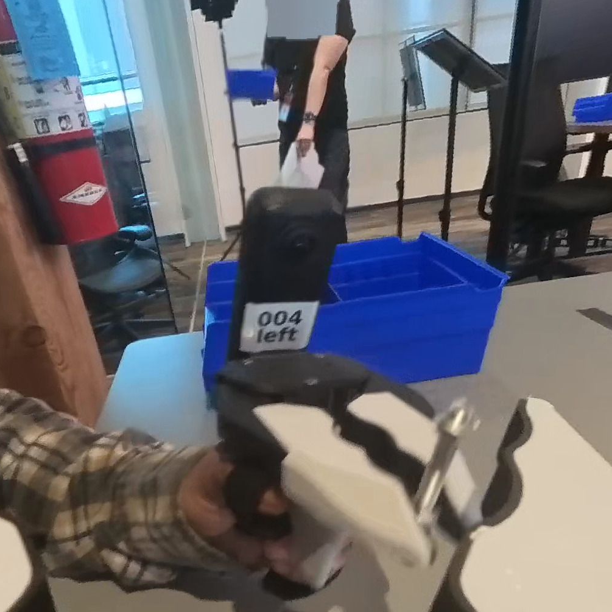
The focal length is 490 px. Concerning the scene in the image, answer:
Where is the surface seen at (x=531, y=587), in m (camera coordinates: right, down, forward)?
(0.032, 0.040, 0.068)

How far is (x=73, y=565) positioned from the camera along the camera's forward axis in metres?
0.288

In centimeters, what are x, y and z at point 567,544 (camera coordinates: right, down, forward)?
(4.1, 3.8, 7.6)

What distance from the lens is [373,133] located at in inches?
203.74

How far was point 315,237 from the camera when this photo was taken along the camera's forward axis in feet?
0.785

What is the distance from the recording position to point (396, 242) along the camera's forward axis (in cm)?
67.3

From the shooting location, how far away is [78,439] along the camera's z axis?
33.3cm

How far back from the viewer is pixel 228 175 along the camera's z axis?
483.2 centimetres

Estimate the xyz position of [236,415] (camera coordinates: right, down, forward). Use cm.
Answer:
(-2.9, 4.5, 19.5)

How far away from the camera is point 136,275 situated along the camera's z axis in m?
2.378

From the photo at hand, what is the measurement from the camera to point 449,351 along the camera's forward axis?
51.0cm

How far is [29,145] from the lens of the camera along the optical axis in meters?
0.648
